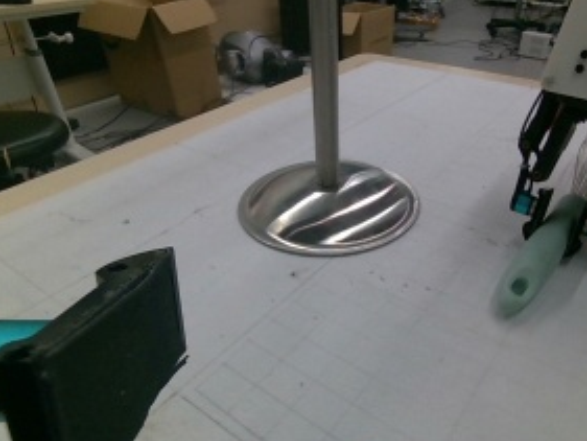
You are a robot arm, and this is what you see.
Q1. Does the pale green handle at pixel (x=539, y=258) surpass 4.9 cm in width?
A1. no

